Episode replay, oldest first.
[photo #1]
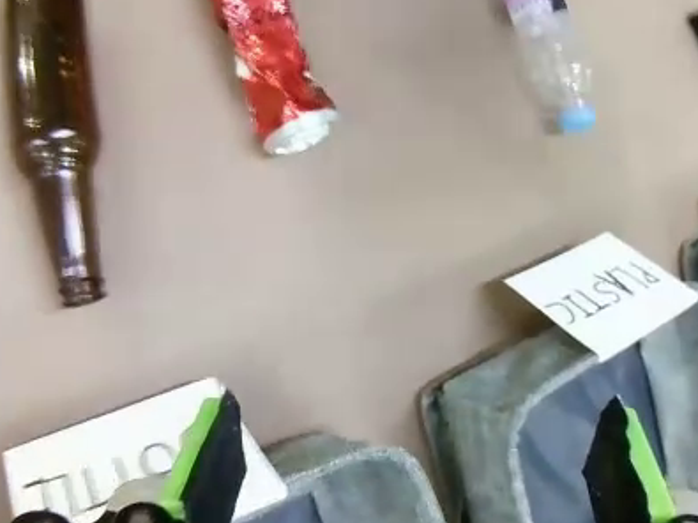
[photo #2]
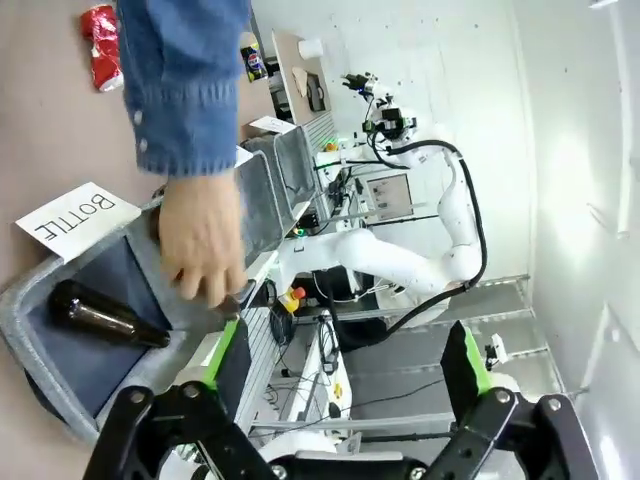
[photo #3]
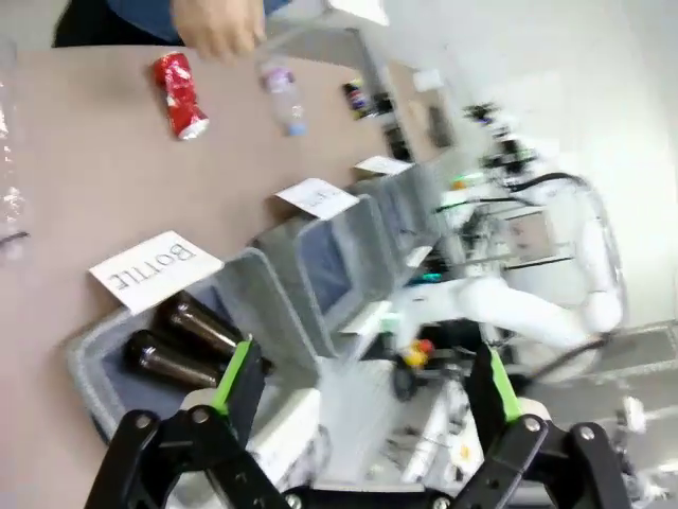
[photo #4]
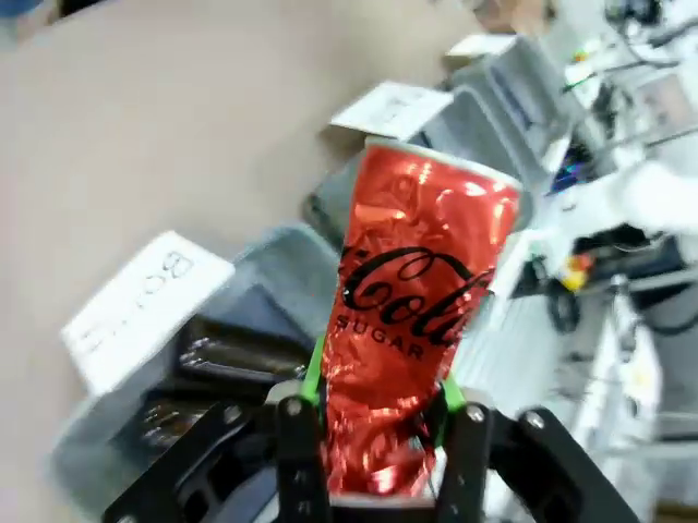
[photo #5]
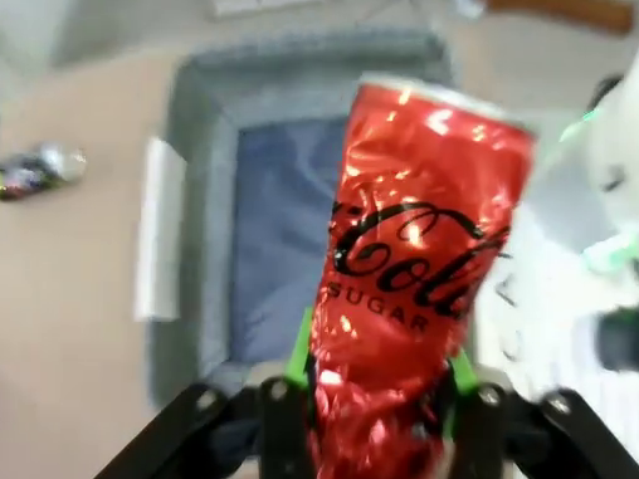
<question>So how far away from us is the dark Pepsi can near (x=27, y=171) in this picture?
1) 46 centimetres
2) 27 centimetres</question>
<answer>1</answer>
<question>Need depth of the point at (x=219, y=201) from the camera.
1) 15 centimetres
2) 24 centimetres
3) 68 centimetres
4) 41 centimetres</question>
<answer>4</answer>
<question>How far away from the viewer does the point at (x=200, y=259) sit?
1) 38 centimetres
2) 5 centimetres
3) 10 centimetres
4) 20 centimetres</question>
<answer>1</answer>
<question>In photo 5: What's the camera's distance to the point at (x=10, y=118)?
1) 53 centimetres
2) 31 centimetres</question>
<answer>1</answer>
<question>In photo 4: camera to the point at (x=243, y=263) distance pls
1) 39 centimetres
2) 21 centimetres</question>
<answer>1</answer>
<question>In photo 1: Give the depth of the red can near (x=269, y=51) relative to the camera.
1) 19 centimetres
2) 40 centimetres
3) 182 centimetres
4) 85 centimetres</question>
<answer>2</answer>
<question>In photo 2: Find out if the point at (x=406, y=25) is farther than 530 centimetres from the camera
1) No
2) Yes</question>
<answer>1</answer>
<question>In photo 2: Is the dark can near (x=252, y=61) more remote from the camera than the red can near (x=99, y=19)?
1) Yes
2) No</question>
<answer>1</answer>
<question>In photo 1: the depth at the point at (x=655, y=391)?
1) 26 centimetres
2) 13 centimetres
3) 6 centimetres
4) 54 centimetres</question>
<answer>4</answer>
